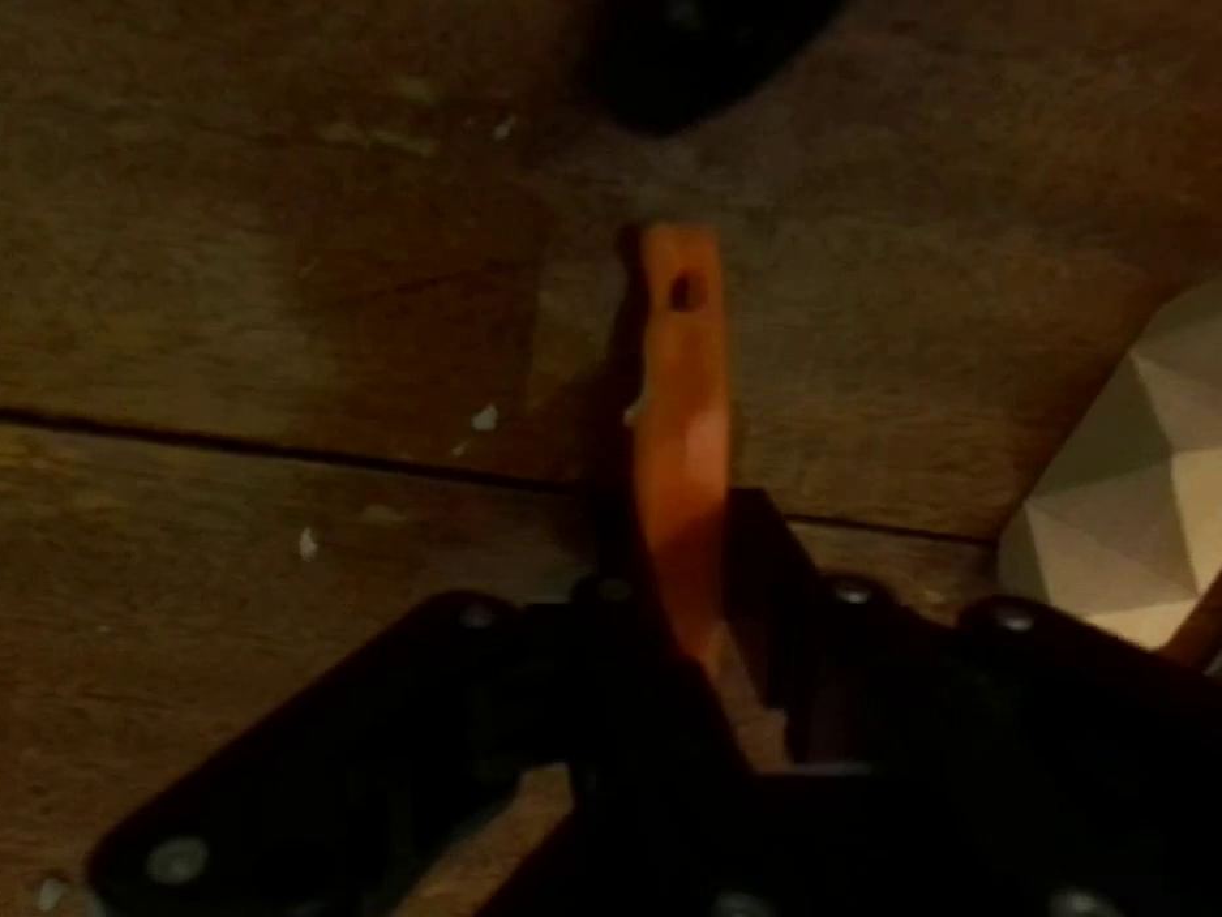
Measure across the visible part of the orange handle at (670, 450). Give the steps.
Real size ≈ 1.5 cm
Edges: (633, 450), (728, 450)
Size in the image = 728 - 633 = 95 px
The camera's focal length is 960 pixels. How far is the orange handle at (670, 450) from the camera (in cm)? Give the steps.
Distance from the camera = focal length · real size / size in the image = 960 · 1.5 / 95 = 15.2 cm
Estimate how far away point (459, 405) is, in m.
0.171
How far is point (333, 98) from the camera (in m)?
0.156
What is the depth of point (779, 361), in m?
0.175
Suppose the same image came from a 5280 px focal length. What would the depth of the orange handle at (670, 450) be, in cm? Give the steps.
Distance from the camera = focal length · real size / size in the image = 5280 · 1.5 / 95 = 83.4 cm
